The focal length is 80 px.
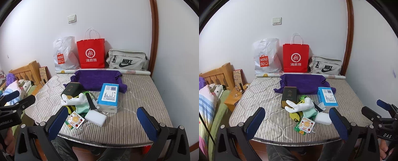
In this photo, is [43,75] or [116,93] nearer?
[116,93]

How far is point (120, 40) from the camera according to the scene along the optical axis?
2.242 ft

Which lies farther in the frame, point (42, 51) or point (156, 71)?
point (42, 51)

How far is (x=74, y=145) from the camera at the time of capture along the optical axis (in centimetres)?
42.9

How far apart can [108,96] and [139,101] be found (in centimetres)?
18.2

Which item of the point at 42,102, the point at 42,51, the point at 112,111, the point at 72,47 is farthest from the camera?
the point at 42,51

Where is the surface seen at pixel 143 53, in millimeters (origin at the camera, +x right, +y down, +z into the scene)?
(391, -246, 610)

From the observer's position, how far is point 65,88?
433mm

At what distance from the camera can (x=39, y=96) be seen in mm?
461

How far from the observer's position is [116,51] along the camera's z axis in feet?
2.123

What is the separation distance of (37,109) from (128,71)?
722 mm

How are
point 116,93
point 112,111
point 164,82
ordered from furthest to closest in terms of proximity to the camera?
point 164,82 → point 116,93 → point 112,111

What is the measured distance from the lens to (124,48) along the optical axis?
0.722 metres

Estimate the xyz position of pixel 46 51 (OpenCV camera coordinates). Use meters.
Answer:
(-0.667, -0.366, 0.807)

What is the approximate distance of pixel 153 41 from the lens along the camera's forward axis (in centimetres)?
58.9

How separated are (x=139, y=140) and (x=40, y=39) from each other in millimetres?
1279

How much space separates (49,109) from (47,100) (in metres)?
0.089

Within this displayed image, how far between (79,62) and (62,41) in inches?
10.69

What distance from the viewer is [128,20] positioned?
55.8cm

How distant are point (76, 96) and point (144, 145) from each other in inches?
15.65

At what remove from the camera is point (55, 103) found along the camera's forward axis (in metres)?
0.415

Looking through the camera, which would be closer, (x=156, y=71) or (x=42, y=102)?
(x=42, y=102)

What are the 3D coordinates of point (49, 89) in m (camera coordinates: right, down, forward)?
(-0.385, 0.067, 0.534)
